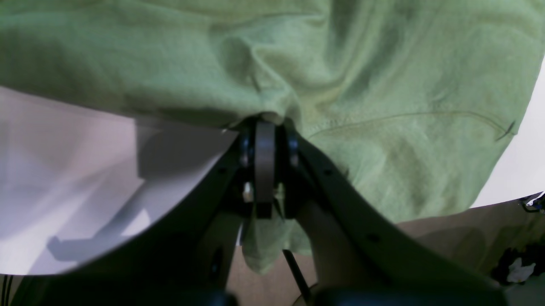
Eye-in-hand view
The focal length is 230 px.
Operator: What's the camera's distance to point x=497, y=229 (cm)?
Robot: Approximately 141.4 cm.
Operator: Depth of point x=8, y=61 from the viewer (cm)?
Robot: 8.8 cm or so.
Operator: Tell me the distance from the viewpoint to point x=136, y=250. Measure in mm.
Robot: Somewhere near 52 mm.
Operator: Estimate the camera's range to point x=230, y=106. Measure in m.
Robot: Depth: 0.112 m.
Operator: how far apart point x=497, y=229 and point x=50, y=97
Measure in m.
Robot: 2.038 m
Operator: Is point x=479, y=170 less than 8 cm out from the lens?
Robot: no
